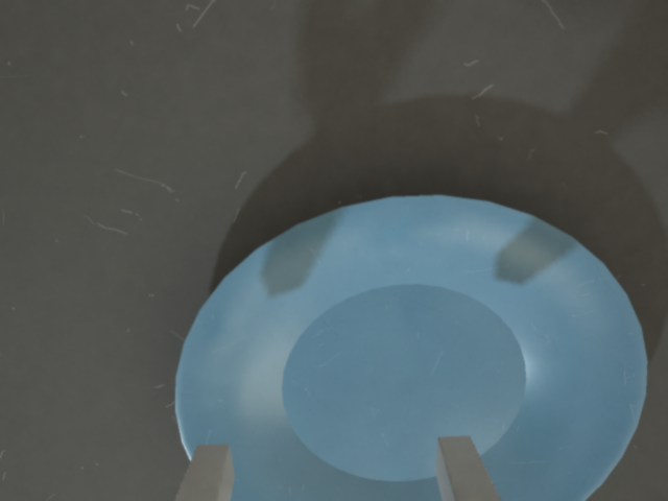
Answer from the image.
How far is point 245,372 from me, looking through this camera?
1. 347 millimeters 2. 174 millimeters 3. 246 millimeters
2
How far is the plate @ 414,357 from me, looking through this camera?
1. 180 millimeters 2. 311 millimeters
1
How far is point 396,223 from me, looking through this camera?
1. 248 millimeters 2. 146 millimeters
2
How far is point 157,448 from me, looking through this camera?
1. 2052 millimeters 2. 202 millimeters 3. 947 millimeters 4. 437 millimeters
2
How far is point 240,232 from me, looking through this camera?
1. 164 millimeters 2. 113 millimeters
1
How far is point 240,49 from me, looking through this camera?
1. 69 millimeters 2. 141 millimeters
2
